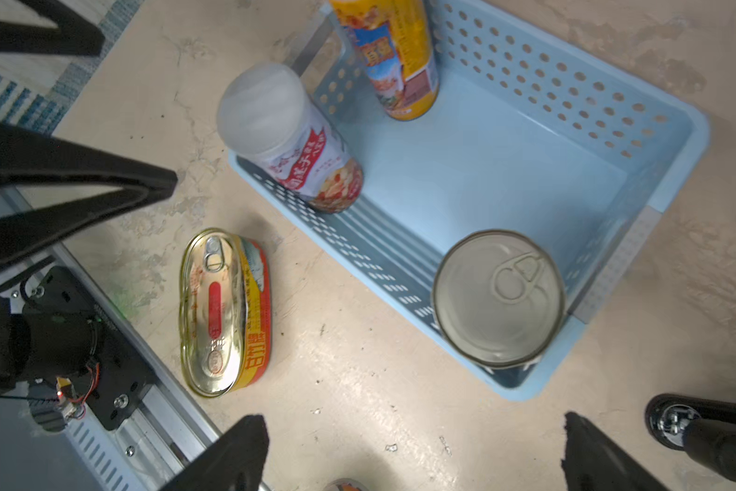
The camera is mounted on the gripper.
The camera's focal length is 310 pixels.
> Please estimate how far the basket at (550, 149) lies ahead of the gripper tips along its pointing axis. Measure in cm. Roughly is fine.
25 centimetres
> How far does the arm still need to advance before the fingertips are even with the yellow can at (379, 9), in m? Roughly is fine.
0.19 metres
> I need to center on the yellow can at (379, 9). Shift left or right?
Left
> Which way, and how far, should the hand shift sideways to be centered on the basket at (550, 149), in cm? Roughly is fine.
Right by 13 centimetres
